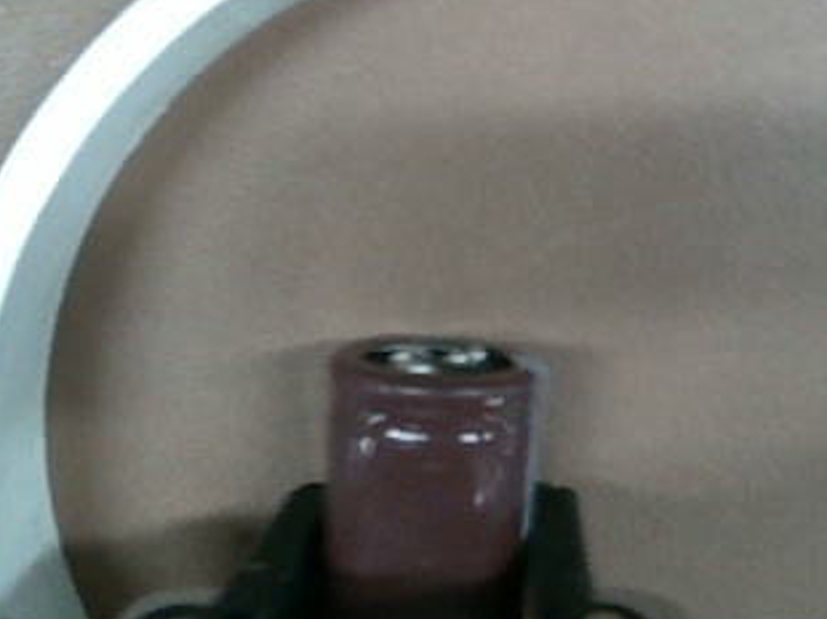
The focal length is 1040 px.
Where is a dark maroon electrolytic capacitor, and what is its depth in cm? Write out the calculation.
Position in the image: (436, 420)
Opposite edges: (332, 577), (521, 584)
Size in pixels = √((521 - 332)² + (584 - 577)²) = 189 px
Real size ≈ 2.5 cm
Depth = focal length × real size / size in pixels = 1040 × 2.5 / 189 = 13.8 cm
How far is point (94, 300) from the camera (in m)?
0.152
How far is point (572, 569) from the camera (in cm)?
13.5
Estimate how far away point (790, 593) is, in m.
0.163
